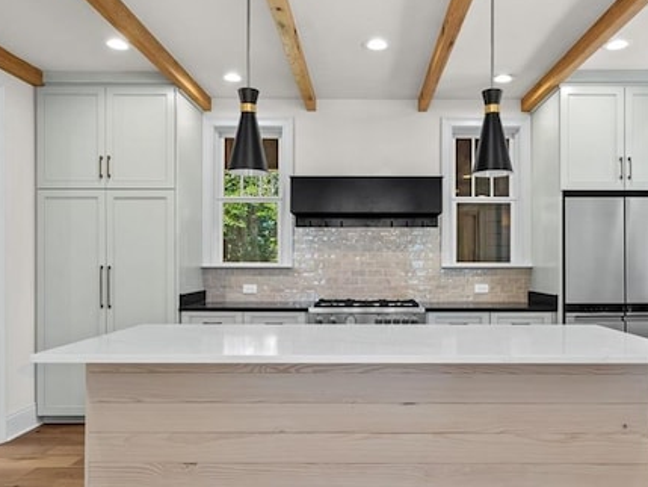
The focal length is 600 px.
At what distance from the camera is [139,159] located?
4540 millimetres

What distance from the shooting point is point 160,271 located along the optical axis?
4.50m

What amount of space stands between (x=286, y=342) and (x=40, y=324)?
2.83 m

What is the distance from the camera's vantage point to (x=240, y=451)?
2.49m

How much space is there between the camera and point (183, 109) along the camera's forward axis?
15.4 feet

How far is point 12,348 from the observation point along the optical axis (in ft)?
14.0

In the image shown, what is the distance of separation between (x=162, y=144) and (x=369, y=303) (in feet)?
6.49

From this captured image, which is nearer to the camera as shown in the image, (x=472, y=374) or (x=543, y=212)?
(x=472, y=374)

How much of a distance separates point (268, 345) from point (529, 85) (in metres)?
3.35

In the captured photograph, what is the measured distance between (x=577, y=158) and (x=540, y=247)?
2.67 ft

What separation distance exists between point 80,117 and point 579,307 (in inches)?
155

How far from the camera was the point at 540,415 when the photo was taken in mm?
2399

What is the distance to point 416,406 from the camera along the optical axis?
2.44m

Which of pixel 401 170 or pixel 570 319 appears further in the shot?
pixel 401 170

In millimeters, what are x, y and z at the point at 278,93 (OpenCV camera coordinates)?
(-367, -1240, 4986)

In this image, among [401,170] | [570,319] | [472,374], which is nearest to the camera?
[472,374]

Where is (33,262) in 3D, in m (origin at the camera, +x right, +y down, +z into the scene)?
(-2.12, 0.14, 4.54)

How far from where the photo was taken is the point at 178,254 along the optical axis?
4.54 metres

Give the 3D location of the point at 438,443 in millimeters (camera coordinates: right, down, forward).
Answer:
(478, 832, 2436)

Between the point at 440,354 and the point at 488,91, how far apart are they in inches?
53.6

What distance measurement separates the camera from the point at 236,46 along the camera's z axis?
12.8ft

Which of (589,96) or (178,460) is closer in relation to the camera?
(178,460)

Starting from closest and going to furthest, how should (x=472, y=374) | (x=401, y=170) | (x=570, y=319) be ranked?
(x=472, y=374)
(x=570, y=319)
(x=401, y=170)
